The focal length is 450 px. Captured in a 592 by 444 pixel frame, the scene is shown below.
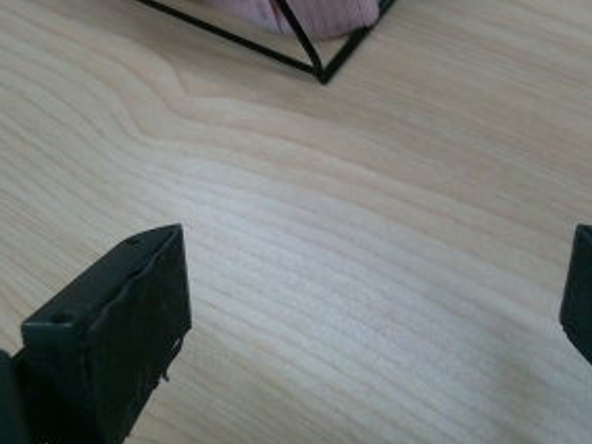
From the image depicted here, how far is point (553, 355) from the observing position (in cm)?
12.1

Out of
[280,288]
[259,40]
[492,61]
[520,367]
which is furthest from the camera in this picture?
[259,40]

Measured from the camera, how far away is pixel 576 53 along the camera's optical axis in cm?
16.3

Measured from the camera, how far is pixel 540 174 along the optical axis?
0.14m

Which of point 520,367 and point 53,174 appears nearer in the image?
point 520,367

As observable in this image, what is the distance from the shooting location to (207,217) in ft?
0.54

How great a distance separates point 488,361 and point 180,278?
0.289ft

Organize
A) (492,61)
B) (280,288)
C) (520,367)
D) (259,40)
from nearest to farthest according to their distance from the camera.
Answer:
1. (520,367)
2. (280,288)
3. (492,61)
4. (259,40)

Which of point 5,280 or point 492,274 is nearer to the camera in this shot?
point 492,274

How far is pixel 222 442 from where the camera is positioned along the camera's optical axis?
0.13m

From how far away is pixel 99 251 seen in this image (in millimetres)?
167

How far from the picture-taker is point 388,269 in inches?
5.54

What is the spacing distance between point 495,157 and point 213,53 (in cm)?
12.7

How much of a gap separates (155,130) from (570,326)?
161 millimetres

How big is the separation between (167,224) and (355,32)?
0.11 meters

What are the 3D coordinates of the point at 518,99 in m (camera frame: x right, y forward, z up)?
(0.082, 0.159, 0.045)

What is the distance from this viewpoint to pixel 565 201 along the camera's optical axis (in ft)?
0.46

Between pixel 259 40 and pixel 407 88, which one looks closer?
pixel 407 88

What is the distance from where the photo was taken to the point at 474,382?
12.2cm

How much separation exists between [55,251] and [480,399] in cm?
15.1

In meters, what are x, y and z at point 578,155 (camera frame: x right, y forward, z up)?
(0.096, 0.145, 0.023)

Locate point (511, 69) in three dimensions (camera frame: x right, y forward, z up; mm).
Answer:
(83, 165, 58)
